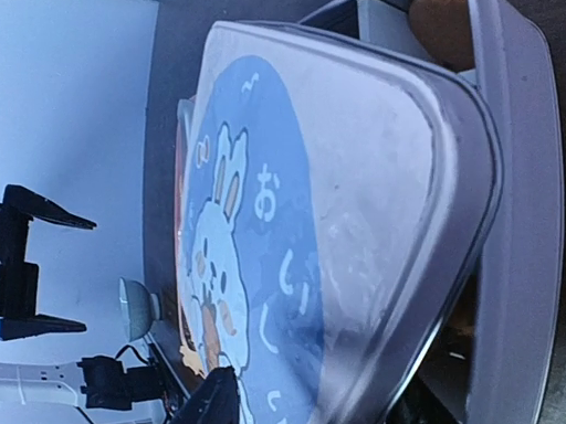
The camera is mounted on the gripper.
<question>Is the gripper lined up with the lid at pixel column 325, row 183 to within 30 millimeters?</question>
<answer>no</answer>
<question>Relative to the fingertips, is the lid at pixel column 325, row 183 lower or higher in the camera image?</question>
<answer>higher</answer>
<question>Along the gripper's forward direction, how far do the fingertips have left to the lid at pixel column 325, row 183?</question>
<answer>1.8 centimeters</answer>
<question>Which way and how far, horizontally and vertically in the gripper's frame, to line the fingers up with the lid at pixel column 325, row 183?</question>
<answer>0.3 centimeters to the right, then 5.2 centimeters up</answer>
